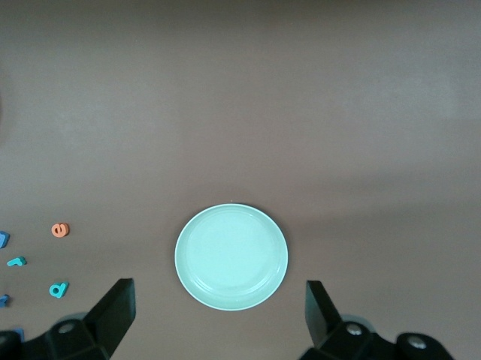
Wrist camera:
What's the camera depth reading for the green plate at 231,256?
About 53.1 centimetres.

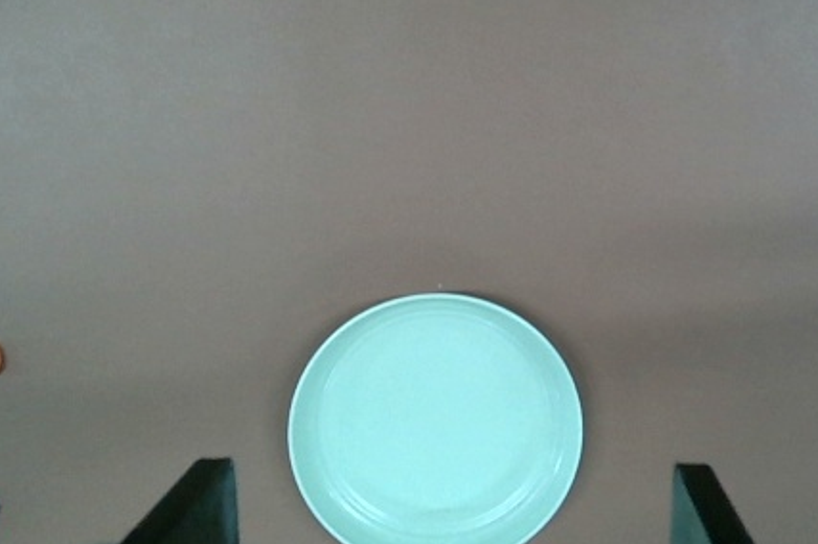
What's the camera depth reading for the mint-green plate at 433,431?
About 52.2 centimetres.

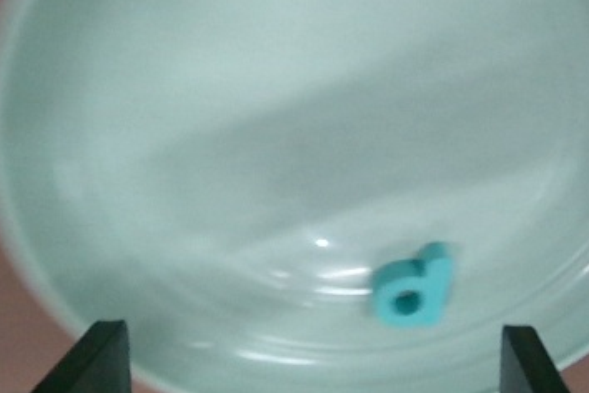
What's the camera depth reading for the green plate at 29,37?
About 14.6 centimetres.

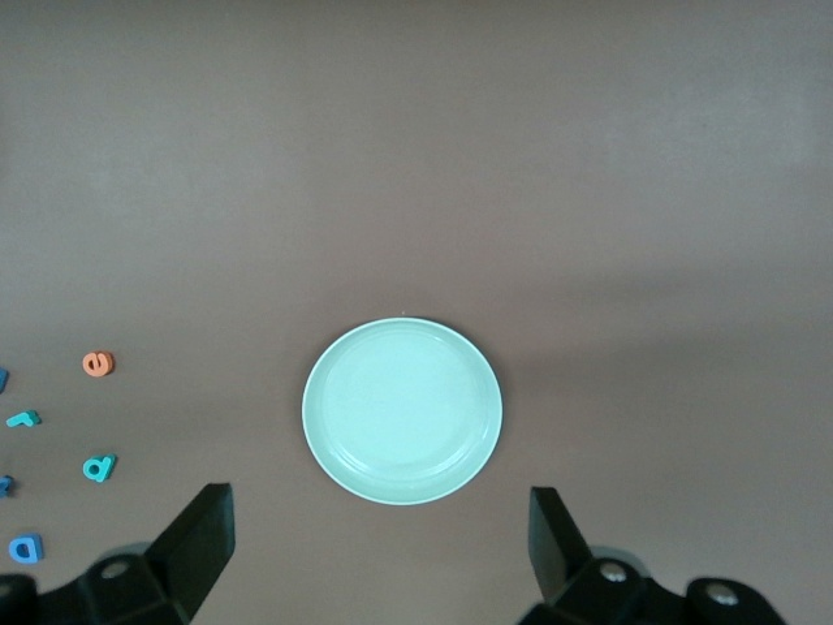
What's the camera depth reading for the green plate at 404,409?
About 52.1 centimetres.

